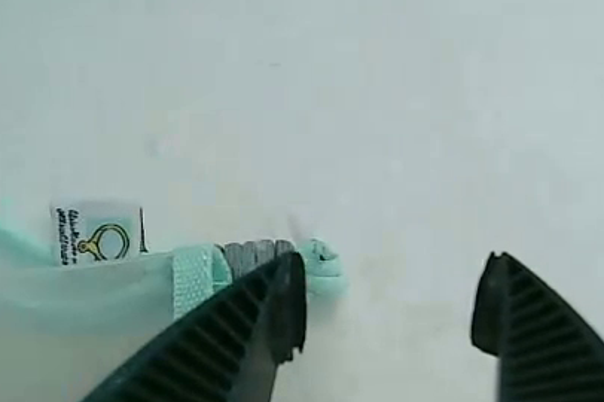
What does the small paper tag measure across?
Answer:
Probably around 31 millimetres.
